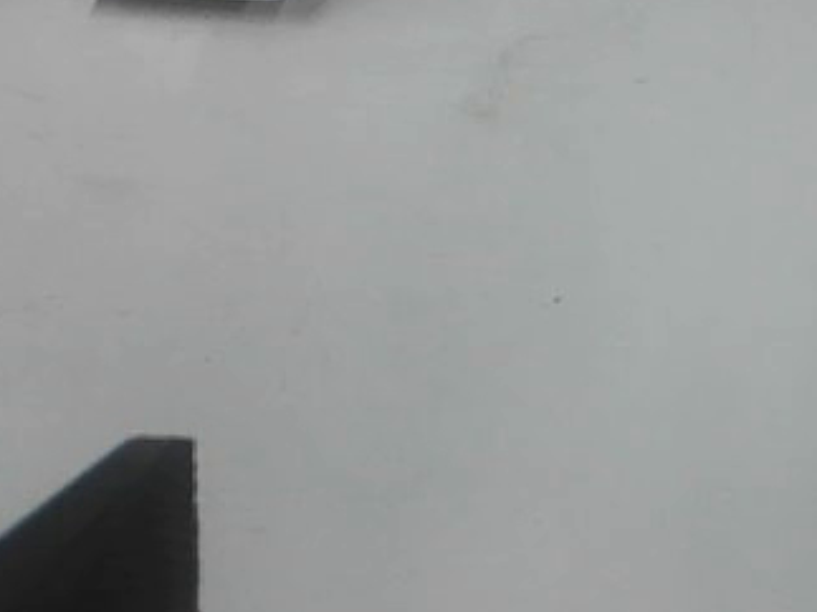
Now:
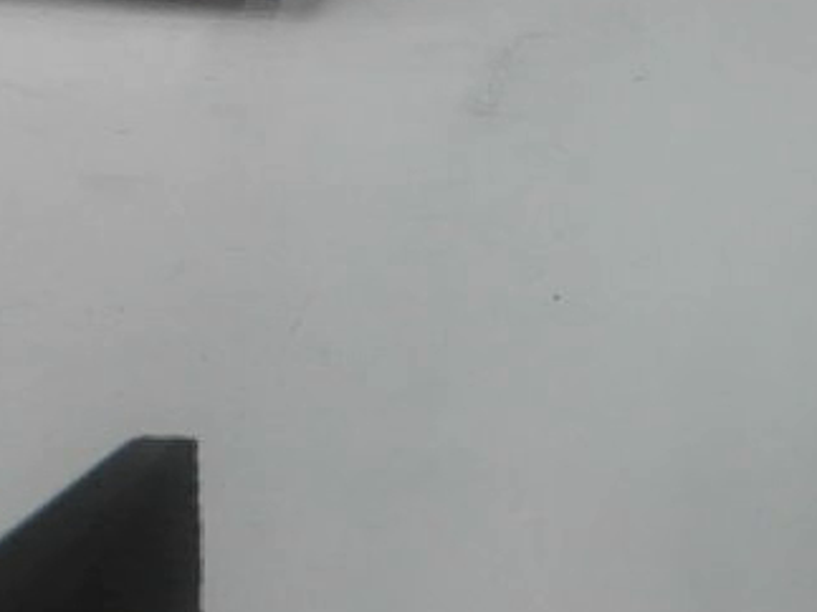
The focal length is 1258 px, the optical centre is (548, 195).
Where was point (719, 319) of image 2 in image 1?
[721, 321]
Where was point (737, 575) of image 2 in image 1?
[740, 577]
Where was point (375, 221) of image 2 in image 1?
[376, 224]
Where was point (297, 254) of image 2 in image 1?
[298, 257]
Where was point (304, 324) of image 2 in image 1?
[306, 328]
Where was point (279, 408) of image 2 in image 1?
[281, 412]
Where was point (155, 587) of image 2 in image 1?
on the gripper
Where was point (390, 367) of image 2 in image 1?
[392, 371]
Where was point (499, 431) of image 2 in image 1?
[501, 434]
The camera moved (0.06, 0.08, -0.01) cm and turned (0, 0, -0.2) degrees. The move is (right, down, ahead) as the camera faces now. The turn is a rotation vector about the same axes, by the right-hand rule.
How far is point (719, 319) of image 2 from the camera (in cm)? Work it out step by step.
Same point in image 1: (721, 321)
Lens distortion: small
Without the rotation = (721, 321) rotated by (0, 0, 0.2) degrees = (721, 322)
Disparity in y = 322 - 319 = 3 px, too small to triangulate
Depth ~ 44.4 cm
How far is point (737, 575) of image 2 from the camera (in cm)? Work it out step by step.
Same point in image 1: (740, 577)
Lens distortion: small
Without the rotation = (740, 577) rotated by (0, 0, 0.2) degrees = (739, 578)
Disparity in y = 578 - 575 = 3 px, too small to triangulate
Depth ~ 38.1 cm
